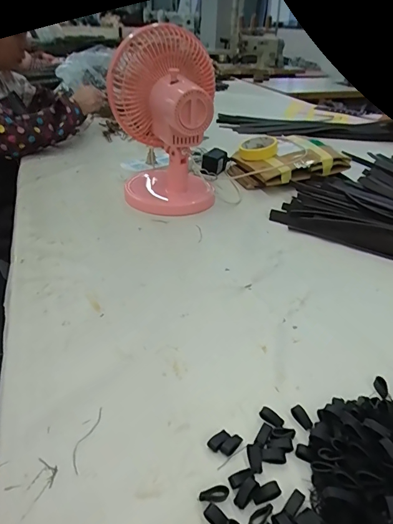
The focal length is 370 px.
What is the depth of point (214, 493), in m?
0.30
